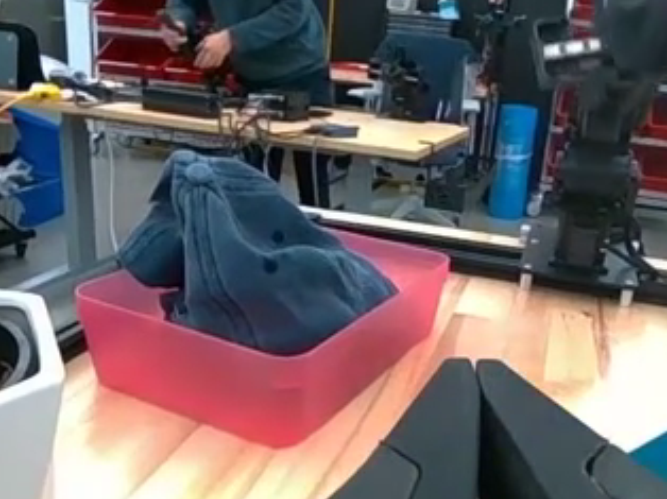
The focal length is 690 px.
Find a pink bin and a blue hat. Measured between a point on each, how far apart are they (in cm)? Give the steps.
Pink bin: at (238, 366), depth ≈ 42.0 cm
Blue hat: at (249, 260), depth ≈ 43.3 cm
Difference across the image ≈ 6.5 cm
Depth difference = 43.3 - 42.0 = 1.3 cm
Straight-line distance = √(difference across the image² + depth difference²) = √(6.5² + 1.3²) = 6.6 cm
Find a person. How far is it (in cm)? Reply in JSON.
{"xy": [249, 15], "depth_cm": 256.1}
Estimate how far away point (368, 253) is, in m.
0.655
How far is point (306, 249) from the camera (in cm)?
46.8
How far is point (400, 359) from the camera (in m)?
0.573
